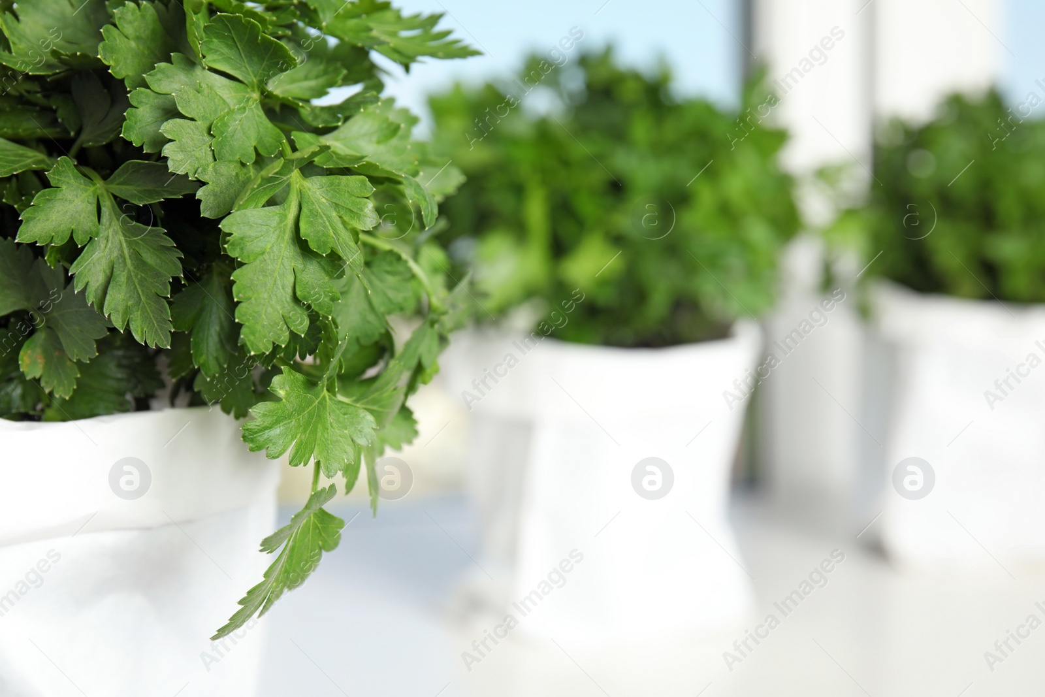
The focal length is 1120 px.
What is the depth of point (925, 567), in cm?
52.3
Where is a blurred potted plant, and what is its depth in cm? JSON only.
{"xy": [614, 332], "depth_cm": 46.8}
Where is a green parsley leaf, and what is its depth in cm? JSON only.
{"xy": [276, 274], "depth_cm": 27.4}
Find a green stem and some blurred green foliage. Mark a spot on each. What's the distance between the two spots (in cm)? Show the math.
Green stem: at (412, 266), depth ≈ 32.1 cm
Blurred green foliage: at (614, 198), depth ≈ 45.4 cm
Gap across the image ≈ 7.8 cm
Depth gap = 45.4 - 32.1 = 13.3 cm
Total distance = sqrt(gap across the image^2 + depth gap^2) = sqrt(7.8^2 + 13.3^2) = 15.4 cm
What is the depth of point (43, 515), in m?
0.28
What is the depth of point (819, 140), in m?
0.60
